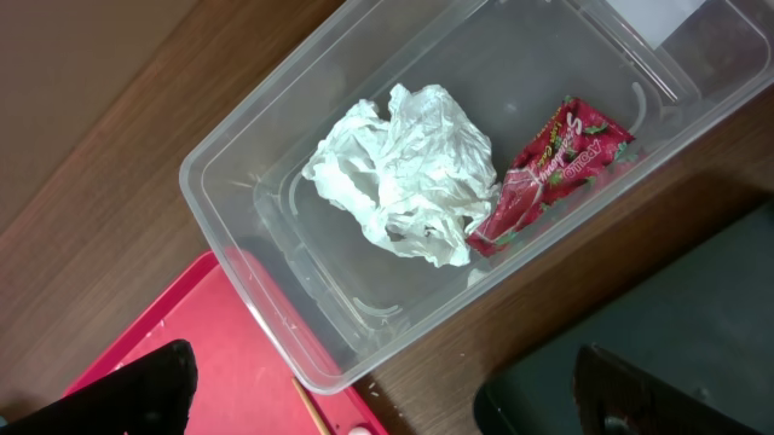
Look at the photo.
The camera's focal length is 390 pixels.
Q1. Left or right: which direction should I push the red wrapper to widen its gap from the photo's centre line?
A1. Right

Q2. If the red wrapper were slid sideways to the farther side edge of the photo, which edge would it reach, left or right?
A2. Left

